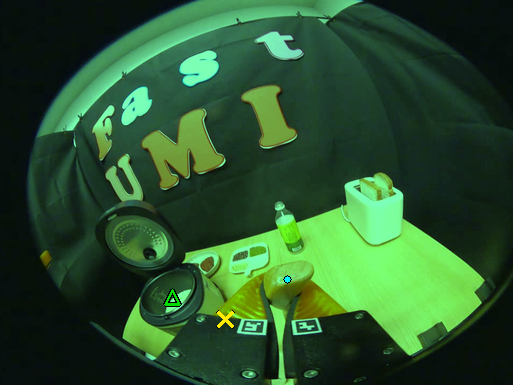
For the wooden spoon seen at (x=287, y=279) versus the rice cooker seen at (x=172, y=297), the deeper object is the rice cooker.
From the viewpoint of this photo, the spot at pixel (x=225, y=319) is 6 cm away.
